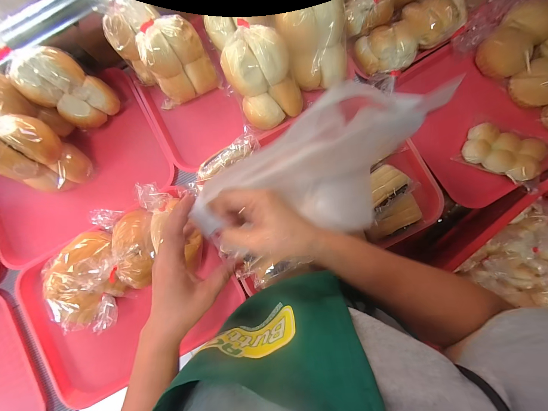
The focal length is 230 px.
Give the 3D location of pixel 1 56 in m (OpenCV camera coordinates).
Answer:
(-0.442, -0.241, 0.374)

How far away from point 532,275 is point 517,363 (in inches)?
21.01

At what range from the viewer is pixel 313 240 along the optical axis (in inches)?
9.00

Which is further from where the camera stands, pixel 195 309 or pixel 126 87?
pixel 126 87

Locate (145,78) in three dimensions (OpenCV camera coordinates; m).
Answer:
(-0.255, -0.252, 0.459)

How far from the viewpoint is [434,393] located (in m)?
0.14

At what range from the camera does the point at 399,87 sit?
538mm

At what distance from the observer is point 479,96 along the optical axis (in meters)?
0.47

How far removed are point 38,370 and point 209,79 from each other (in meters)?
0.66

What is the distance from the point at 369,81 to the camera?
1.462ft

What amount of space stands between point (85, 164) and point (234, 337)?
0.47 m

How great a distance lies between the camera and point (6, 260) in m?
0.47

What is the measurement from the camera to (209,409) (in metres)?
0.18

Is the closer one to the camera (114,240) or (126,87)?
(114,240)

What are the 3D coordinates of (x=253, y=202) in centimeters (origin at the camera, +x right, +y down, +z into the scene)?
(-2.0, -0.3, 22.6)

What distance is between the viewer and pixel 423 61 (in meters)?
0.49

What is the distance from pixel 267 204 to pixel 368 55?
40.4cm

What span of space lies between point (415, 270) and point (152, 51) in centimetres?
48.9

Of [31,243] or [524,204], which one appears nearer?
[524,204]

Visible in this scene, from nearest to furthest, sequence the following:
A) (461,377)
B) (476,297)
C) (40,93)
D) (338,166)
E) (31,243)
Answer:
(461,377)
(476,297)
(338,166)
(40,93)
(31,243)

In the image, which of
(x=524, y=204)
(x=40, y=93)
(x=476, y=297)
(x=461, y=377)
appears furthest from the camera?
(x=524, y=204)

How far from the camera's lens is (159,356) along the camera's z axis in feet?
0.79

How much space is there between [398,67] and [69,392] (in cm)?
87.6
